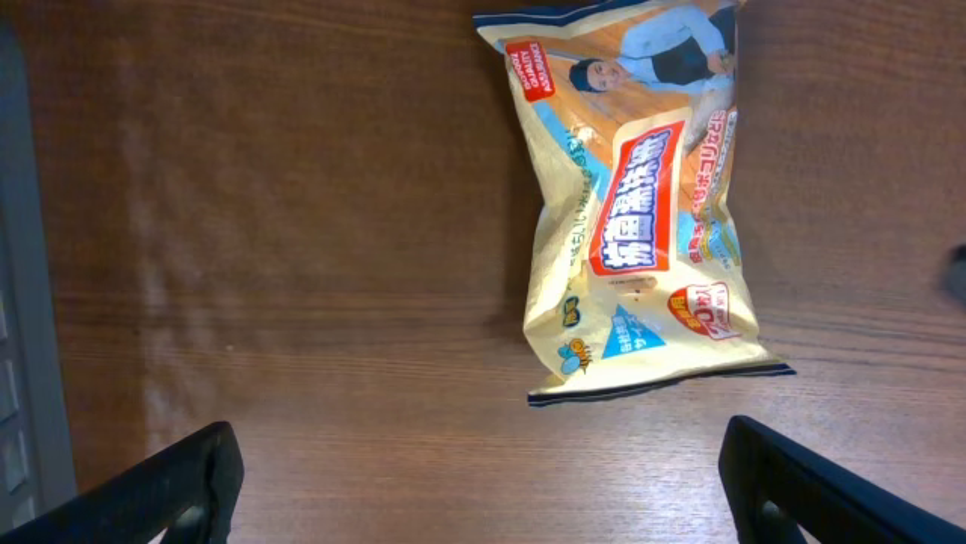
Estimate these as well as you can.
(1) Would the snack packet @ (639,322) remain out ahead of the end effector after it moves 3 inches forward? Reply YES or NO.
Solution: YES.
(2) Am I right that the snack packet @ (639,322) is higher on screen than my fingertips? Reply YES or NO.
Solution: YES.
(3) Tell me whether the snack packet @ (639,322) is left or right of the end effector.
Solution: From what I can see, right.
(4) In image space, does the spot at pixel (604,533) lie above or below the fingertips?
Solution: In the shot, the spot at pixel (604,533) is below the fingertips.
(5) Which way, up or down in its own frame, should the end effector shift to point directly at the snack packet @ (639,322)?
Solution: Move down.
